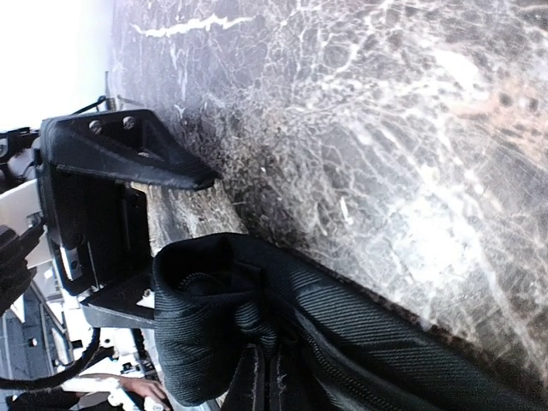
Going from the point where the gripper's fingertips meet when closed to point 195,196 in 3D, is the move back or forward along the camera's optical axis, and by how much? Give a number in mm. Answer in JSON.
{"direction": "forward", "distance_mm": 57}

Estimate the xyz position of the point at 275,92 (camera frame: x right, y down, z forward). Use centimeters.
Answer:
(0.3, -3.3, 8.2)

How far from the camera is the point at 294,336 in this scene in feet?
0.270

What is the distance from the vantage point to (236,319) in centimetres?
8.5

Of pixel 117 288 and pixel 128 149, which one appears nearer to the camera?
pixel 128 149

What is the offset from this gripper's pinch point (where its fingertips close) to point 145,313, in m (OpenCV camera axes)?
(-0.066, 0.007, 0.049)

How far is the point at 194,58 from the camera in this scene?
12.6cm

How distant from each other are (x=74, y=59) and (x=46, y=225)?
57.1 cm

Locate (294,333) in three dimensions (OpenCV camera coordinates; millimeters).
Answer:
(9, 38, 82)

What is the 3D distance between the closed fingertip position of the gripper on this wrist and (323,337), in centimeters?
3.2

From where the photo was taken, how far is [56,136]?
0.104 metres

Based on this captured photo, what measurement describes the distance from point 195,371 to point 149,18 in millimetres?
248

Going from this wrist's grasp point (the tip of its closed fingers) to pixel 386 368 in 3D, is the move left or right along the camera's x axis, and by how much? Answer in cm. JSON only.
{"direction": "right", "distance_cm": 2.8}

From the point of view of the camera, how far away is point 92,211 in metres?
0.149

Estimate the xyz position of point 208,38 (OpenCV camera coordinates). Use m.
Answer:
(-0.025, -0.073, 0.112)

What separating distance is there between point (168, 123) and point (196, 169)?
76mm

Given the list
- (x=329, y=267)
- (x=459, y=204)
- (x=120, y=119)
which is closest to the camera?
(x=459, y=204)

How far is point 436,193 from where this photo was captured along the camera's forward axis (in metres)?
0.048

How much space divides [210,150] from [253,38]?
0.178 feet

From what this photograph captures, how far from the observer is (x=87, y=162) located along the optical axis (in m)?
0.108

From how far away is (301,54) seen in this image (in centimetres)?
7.0

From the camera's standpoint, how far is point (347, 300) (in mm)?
67

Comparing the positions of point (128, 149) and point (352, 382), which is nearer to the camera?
point (352, 382)

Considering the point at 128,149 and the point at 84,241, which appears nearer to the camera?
the point at 128,149

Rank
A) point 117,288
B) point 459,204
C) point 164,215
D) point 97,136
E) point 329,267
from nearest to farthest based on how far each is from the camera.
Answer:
point 459,204
point 329,267
point 97,136
point 117,288
point 164,215

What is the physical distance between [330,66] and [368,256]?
45mm

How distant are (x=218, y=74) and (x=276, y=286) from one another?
0.084 m
